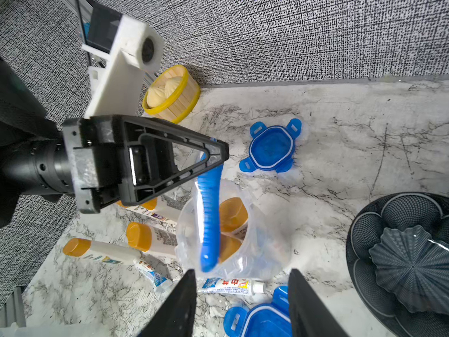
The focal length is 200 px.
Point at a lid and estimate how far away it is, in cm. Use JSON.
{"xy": [77, 246], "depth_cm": 30.6}
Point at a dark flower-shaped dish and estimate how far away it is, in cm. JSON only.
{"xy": [439, 268], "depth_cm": 18.4}
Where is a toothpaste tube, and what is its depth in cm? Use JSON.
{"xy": [237, 286], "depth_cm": 26.9}
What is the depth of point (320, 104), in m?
0.355
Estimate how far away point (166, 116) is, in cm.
54.1
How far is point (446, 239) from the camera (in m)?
0.184
